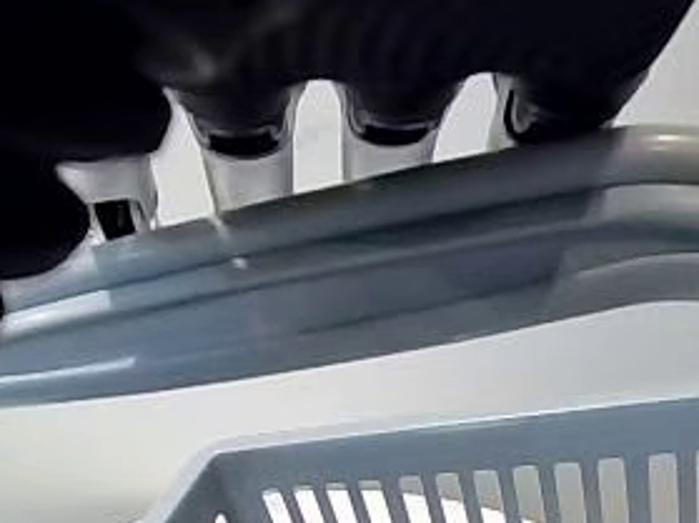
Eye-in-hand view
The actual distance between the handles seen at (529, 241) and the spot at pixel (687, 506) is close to twenty-three centimetres.
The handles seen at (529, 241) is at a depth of eight centimetres.
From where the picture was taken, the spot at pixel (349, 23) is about seven centimetres away.
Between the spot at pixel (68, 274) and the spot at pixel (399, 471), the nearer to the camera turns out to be the spot at pixel (68, 274).
